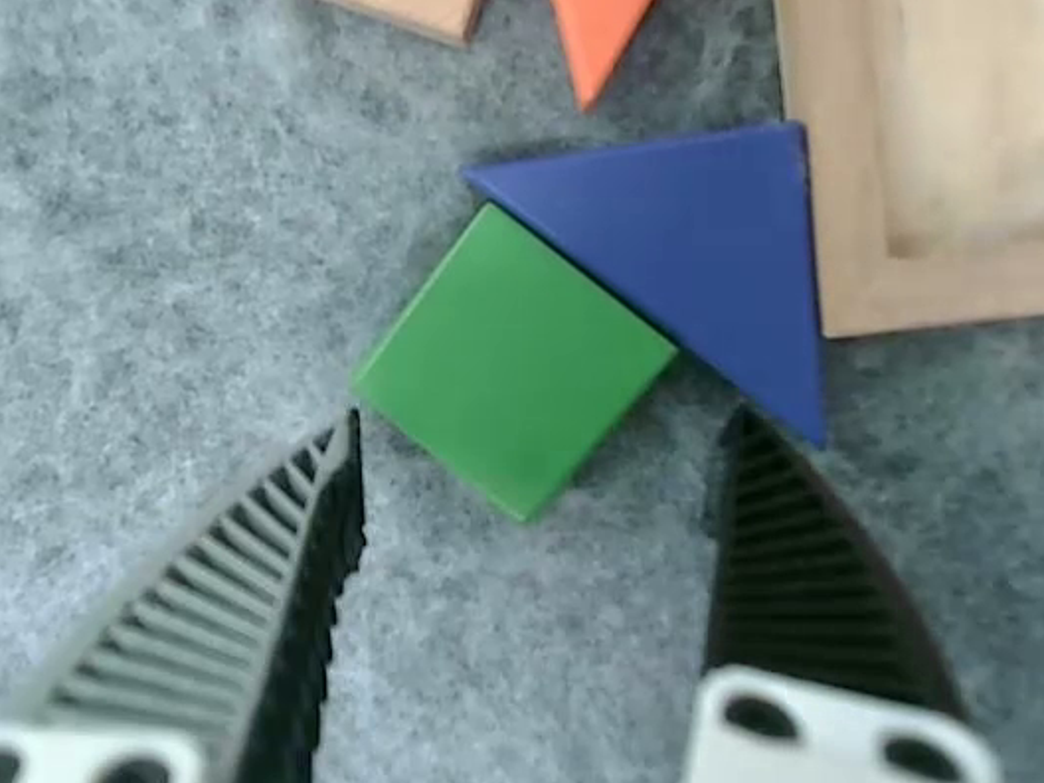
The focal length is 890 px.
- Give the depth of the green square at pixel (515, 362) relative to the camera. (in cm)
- The green square at pixel (515, 362) sits about 13.3 centimetres away.
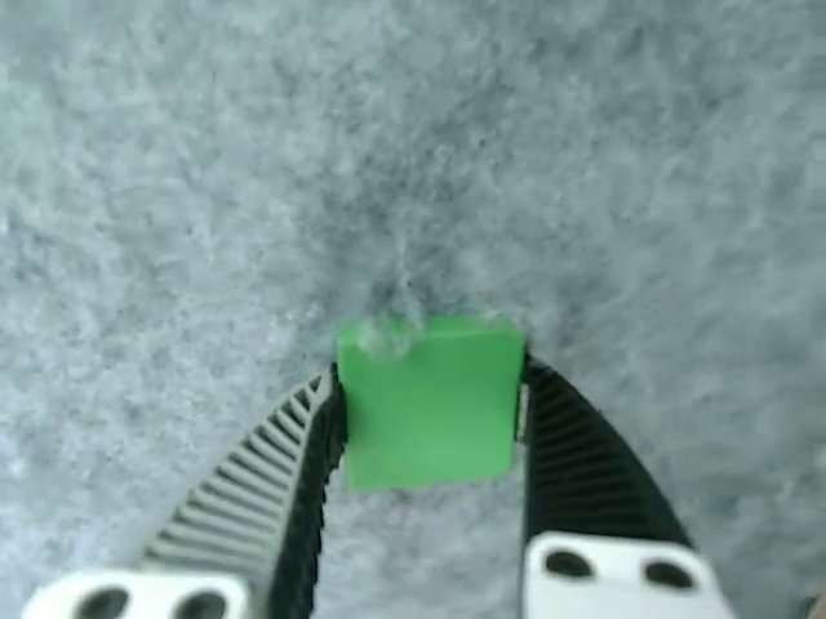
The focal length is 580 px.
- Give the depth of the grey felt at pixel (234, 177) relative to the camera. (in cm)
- The grey felt at pixel (234, 177) sits about 10.2 centimetres away.
